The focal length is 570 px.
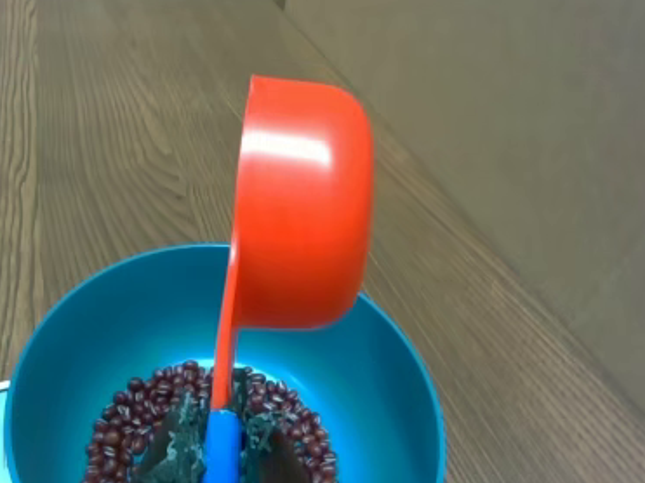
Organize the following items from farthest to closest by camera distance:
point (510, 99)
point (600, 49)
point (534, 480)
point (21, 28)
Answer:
point (21, 28)
point (510, 99)
point (600, 49)
point (534, 480)

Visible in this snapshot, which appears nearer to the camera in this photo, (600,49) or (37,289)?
(37,289)

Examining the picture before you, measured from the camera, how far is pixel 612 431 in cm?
39.2

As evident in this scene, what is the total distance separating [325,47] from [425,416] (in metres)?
0.642

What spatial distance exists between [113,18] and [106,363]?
634mm

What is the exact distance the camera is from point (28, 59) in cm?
59.9

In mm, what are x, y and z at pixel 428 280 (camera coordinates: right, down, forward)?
(81, 31, 464)

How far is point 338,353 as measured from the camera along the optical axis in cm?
28.4

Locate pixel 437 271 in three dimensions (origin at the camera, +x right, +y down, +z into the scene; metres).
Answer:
(0.090, 0.024, 0.475)

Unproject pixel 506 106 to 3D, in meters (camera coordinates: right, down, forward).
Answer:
(0.152, -0.114, 0.499)

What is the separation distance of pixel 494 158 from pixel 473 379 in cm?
20.8

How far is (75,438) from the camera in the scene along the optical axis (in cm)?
24.1

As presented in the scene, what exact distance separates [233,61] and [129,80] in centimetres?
15.0

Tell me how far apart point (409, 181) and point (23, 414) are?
0.442 m

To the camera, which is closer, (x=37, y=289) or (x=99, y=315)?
(x=99, y=315)

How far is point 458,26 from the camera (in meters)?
0.544

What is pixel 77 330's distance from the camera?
240mm

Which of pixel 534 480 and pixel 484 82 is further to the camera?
pixel 484 82

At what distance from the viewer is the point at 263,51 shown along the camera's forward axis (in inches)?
29.73

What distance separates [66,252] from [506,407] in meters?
0.317

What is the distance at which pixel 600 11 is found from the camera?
1.375ft

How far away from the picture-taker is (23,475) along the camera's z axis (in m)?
0.180

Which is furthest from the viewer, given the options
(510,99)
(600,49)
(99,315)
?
(510,99)
